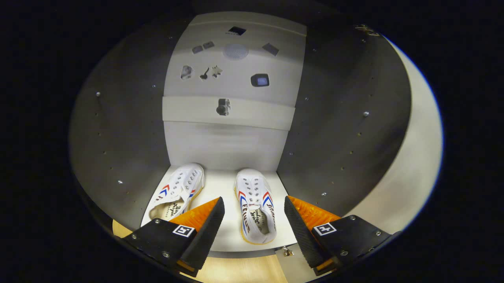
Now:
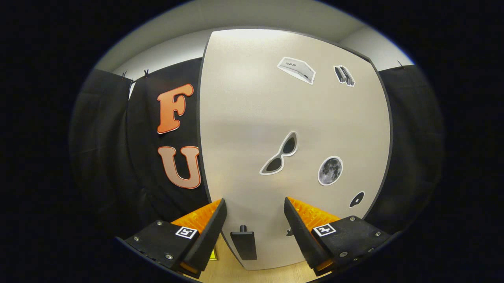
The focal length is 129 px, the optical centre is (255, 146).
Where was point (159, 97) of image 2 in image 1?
out of view
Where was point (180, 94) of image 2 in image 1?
out of view
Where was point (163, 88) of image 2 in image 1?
out of view
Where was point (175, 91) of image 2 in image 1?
out of view
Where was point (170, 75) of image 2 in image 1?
out of view
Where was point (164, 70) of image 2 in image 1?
out of view
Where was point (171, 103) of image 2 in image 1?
out of view
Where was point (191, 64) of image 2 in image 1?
out of view
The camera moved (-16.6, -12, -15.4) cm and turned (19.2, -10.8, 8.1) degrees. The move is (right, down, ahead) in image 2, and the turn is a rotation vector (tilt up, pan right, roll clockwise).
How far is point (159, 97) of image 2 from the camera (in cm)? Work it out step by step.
In image 1: out of view, so can't triangulate
Depth ≈ 52.9 cm
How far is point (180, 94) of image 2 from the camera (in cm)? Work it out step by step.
In image 1: out of view, so can't triangulate
Depth ≈ 53.0 cm
